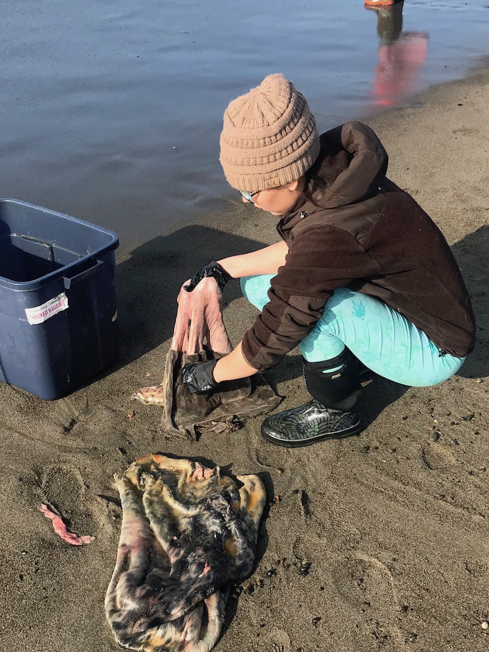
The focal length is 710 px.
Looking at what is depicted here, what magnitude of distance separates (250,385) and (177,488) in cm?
65

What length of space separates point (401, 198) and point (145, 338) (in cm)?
167

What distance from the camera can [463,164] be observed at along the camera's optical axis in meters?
5.41

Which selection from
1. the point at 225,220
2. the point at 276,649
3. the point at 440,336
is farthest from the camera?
the point at 225,220

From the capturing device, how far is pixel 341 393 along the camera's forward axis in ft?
9.95

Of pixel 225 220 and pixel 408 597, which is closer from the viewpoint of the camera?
pixel 408 597

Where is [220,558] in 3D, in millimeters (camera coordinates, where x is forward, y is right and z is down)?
(2470, -84, 816)

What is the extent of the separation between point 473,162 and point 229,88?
2.29 metres

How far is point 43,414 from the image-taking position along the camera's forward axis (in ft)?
10.5

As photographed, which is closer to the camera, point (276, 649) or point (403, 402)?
point (276, 649)

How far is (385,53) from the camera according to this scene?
7748 mm

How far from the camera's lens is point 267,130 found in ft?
7.34

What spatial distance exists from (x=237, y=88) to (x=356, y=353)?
167 inches

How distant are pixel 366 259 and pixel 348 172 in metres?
0.30

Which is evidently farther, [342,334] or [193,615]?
[342,334]

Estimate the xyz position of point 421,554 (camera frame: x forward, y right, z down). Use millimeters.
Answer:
(2613, 644, 834)

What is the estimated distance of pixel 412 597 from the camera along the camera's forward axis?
245cm

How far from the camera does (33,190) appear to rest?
4855 mm

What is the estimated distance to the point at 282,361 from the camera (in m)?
3.60

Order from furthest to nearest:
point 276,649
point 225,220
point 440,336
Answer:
point 225,220 > point 440,336 > point 276,649

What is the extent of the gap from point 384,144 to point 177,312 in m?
3.03

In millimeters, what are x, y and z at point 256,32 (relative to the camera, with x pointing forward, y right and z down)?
(7944, 117, -3173)

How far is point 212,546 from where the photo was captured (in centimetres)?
251
